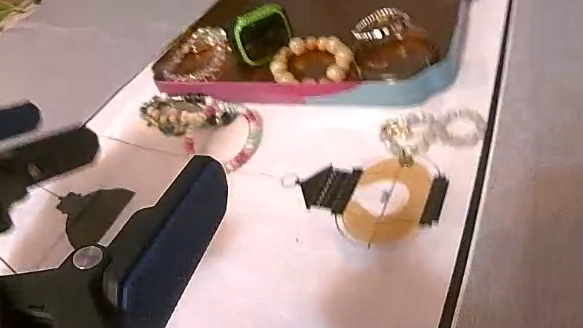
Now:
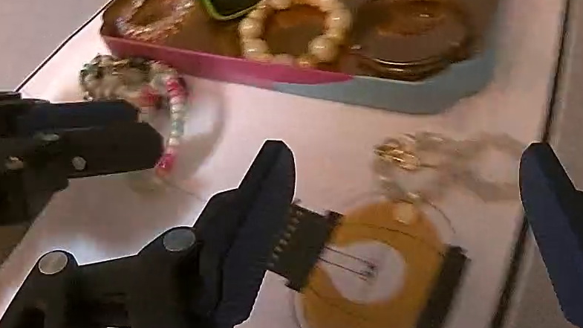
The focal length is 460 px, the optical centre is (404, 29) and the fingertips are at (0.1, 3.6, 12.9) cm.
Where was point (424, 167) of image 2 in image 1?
[414, 133]
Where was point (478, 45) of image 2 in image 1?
[443, 60]
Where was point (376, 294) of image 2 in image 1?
[391, 208]
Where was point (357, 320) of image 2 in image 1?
[381, 225]
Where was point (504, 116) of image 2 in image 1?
[465, 99]
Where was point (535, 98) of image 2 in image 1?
[486, 88]
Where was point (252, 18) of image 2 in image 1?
[278, 61]
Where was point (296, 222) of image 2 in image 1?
[332, 179]
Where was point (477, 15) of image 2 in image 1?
[441, 42]
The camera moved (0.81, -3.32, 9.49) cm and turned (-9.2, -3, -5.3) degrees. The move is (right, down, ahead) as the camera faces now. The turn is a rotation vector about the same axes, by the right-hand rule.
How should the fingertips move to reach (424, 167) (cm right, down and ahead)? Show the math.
Same point in image 1: (414, 133)
Lens distortion: small
Without the rotation = (414, 133) rotated by (9.2, 3, 5.3) degrees = (432, 59)
Shift in y = 59 - 167 = -108 px
Pixels from centre = 59 - 29 = 30 px
Depth = (focal length * move down - pixels from centre * move ahead) / shift = (460 * (-3.32) - 30 * 9.49) / (-108) = (-1527.2 - 284.7) / (-108) = -1811.9 / (-108) = 16.8 cm
Right of the camera = (x - centre x) * depth / focal length = (424 - 404) * 16.8 / 460 = 0.7 cm
Down from the camera = (y - centre y) * depth / focal length = (167 - 29) * 16.8 / 460 = 5.0 cm
Offset = (right, down, depth) - fingertips = (0.7, 5.0, 16.8) - (0.1, 3.6, 12.9) = (0.6, 1.4, 3.9) cm
If I closed now, would that point be between the fingertips? no
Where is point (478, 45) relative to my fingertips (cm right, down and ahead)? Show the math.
Same point in image 1: (443, 60)
Lens distortion: small
Without the rotation = (443, 60) rotated by (9.2, 3, 5.3) degrees = (468, -9)
Shift in y = -9 - 45 = -54 px
Pixels from centre = -9 - 29 = -38 px
Depth = (focal length * move down - pixels from centre * move ahead) / shift = (460 * (-3.32) - (-38) * 9.49) / (-54) = (-1527.2 - (-360.62)) / (-54) = -1166.58 / (-54) = 21.6 cm
Right of the camera = (x - centre x) * depth / focal length = (478 - 404) * 21.6 / 460 = 3.5 cm
Down from the camera = (y - centre y) * depth / focal length = (45 - 29) * 21.6 / 460 = 0.8 cm
Offset = (right, down, depth) - fingertips = (3.5, 0.8, 21.6) - (0.1, 3.6, 12.9) = (3.4, -2.8, 8.7) cm
If I closed now, would that point be between the fingertips? no
